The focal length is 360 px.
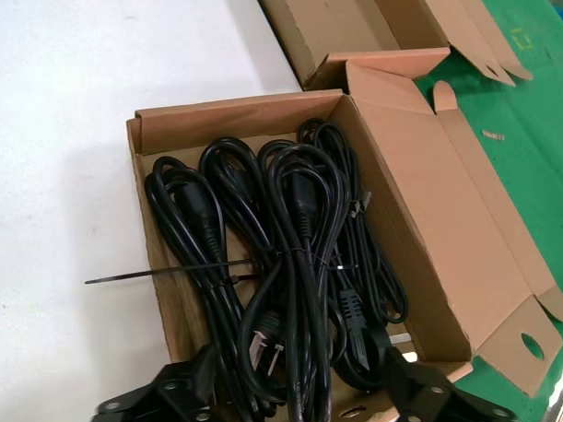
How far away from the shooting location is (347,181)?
0.956 feet

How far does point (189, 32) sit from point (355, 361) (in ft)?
1.092

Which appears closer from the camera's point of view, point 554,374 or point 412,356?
point 412,356

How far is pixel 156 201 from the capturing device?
0.835ft

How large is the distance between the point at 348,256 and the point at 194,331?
12.9cm

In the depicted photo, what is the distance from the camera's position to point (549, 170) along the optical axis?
47.5cm

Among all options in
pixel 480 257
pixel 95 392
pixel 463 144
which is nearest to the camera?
pixel 95 392

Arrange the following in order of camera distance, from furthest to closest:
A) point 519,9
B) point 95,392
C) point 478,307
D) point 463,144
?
point 519,9 → point 463,144 → point 478,307 → point 95,392

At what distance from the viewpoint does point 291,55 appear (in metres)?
0.382

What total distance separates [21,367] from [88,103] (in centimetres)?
19.8

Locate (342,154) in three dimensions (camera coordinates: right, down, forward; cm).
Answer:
(5.2, -4.8, 31.1)

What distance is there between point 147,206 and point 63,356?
0.351 ft

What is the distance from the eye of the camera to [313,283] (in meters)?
0.224

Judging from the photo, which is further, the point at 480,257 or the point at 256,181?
the point at 480,257

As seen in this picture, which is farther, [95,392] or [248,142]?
[248,142]

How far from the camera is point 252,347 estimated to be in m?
0.226

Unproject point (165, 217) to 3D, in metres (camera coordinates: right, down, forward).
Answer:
(-0.081, 0.005, 0.253)

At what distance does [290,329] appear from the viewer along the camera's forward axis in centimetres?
21.1

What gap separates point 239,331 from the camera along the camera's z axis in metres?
0.223

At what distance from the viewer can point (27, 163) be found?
257mm

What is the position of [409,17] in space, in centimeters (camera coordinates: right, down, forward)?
(16.0, -24.1, 45.0)

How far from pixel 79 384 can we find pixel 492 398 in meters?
0.335

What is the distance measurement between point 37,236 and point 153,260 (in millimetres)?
89
